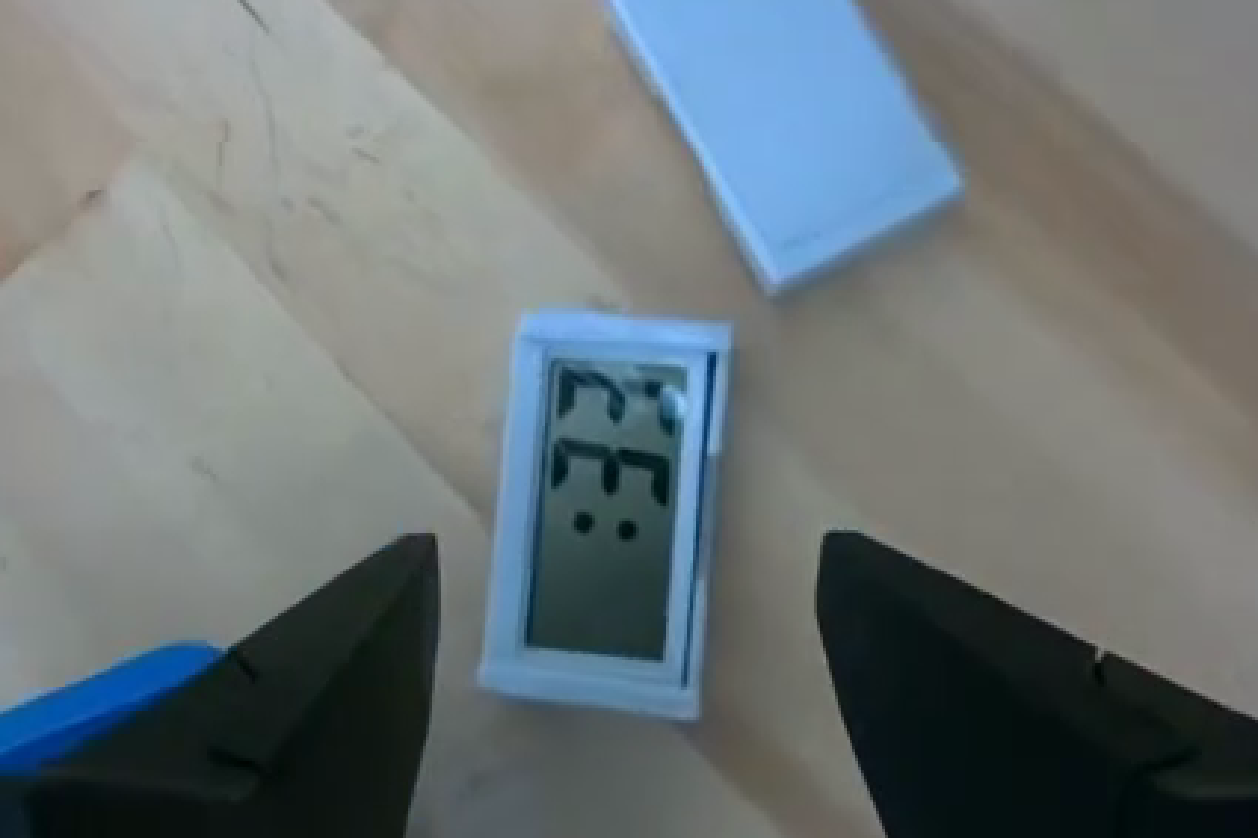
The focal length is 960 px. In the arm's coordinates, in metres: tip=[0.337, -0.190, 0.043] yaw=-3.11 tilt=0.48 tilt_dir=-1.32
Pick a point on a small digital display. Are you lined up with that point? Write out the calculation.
Small digital display: pixel (614, 404)
Where the gripper would land: (643, 553)
Error right in the image ≈ -0.004 m
Error up in the image ≈ 0.023 m
Image right, in the arm's axes = (cos(yaw), sin(yaw)) = (cos(-3.11), sin(-3.11)) = (-1.000, -0.032)
Image up, in the arm's axes = (-sin(yaw), cos(yaw)) = (0.032, -1.000)
Move = error right × image right + error up × image up = -0.004 × (-1.000, -0.032) + 0.023 × (0.032, -1.000) = (0.005, -0.023) m
Goal = tip + move = (0.337, -0.190) + (0.005, -0.023) = (0.342, -0.213) m
Length of the move = √(0.005² + (-0.023)²) = 0.024 m
Lined up (within 0.02 m)? 0.024 ≥ 0.02, so no
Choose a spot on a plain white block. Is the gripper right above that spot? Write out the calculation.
Plain white block: pixel (759, 51)
Where the gripper would land: (643, 553)
Error right in the image ≈ 0.020 m
Error up in the image ≈ 0.078 m
Image right, in the arm's axes = (cos(yaw), sin(yaw)) = (cos(-3.11), sin(-3.11)) = (-1.000, -0.032)
Image up, in the arm's axes = (-sin(yaw), cos(yaw)) = (0.032, -1.000)
Move = error right × image right + error up × image up = 0.020 × (-1.000, -0.032) + 0.078 × (0.032, -1.000) = (-0.018, -0.079) m
Goal = tip + move = (0.337, -0.190) + (-0.018, -0.079) = (0.319, -0.269) m
Length of the move = √((-0.018)² + (-0.079)²) = 0.081 m
Lined up (within 0.02 m)? 0.081 ≥ 0.02, so no
